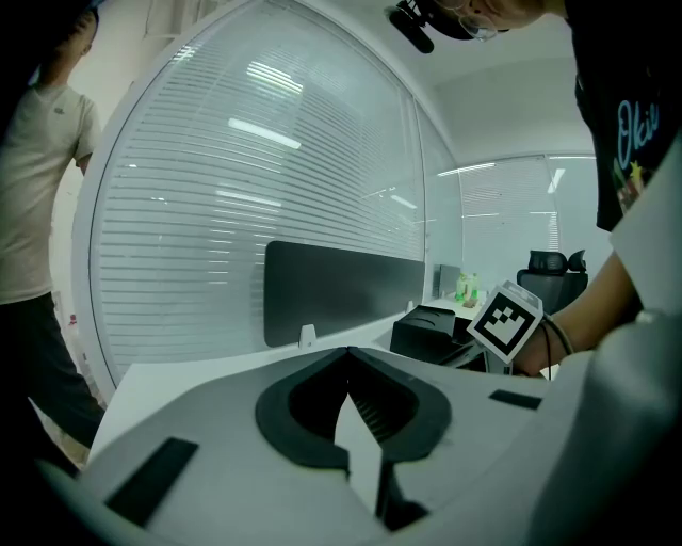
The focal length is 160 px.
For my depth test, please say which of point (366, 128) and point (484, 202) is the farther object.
point (484, 202)
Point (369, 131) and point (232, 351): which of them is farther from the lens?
point (369, 131)
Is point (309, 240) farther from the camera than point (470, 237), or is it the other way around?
point (470, 237)
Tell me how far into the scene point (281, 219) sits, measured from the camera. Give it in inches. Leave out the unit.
14.5
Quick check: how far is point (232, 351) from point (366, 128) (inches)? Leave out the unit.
34.9
